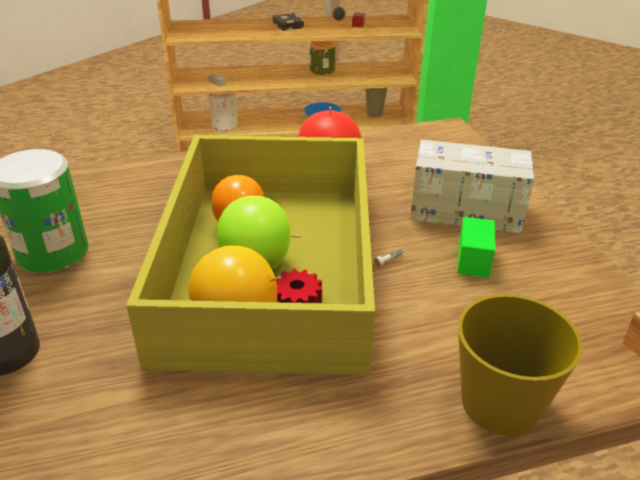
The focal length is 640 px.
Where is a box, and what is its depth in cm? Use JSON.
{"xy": [472, 185], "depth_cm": 70.6}
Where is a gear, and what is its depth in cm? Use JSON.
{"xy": [299, 287], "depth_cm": 63.0}
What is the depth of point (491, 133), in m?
2.528
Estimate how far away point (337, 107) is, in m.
2.239
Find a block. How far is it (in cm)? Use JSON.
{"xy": [476, 247], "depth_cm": 64.6}
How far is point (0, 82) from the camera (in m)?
2.853
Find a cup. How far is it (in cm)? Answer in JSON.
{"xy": [516, 350], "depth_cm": 53.9}
